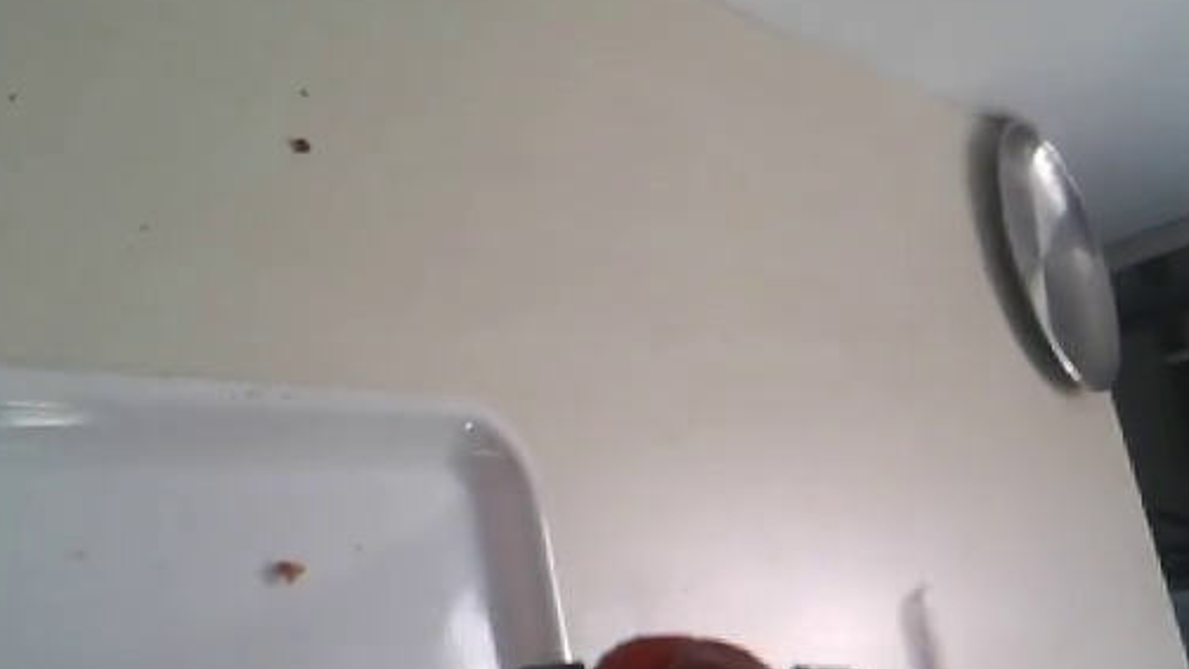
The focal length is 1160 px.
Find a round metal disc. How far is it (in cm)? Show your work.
Pixel: (1057, 258)
Edges: (1005, 126), (1106, 388)
Span in the image = sqrt((1106 - 1005)**2 + (388 - 126)**2) = 281 px
True span ~ 20.1 cm
Distance from the camera = focal length * true span / span in the image = 1160 * 20.1 / 281 = 83.0 cm
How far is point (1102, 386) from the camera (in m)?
0.840
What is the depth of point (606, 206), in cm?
42.5
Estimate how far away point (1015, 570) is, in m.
0.652
